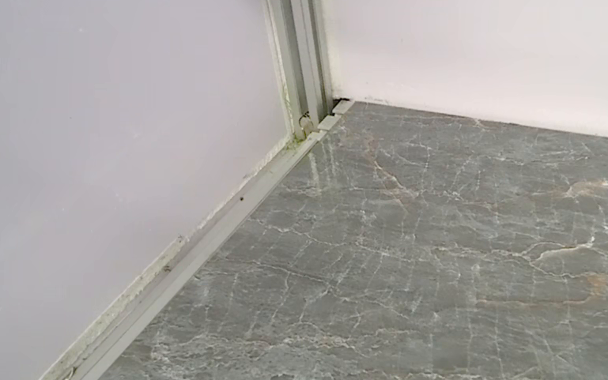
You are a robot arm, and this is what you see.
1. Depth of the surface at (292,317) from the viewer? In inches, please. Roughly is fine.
~11in
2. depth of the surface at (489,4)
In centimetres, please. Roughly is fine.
~41cm
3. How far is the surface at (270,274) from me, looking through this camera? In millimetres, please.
~314mm
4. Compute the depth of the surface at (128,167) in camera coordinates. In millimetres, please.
~360mm
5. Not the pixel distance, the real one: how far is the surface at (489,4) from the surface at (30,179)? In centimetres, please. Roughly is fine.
~33cm
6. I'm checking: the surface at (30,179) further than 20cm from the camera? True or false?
true
